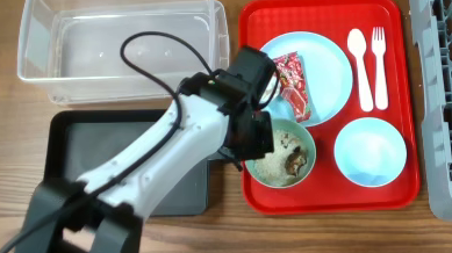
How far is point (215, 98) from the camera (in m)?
0.591
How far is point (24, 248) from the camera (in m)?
0.442
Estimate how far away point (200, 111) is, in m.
0.566
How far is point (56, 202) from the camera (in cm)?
43.2
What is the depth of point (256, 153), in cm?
76.9
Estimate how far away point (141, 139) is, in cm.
51.4
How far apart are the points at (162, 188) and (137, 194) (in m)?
0.045
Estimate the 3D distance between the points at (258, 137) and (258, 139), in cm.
0.3
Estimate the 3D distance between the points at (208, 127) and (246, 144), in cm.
18.9
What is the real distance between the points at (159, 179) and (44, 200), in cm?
9.8
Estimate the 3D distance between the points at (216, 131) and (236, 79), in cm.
11.6
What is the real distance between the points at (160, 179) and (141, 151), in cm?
3.4
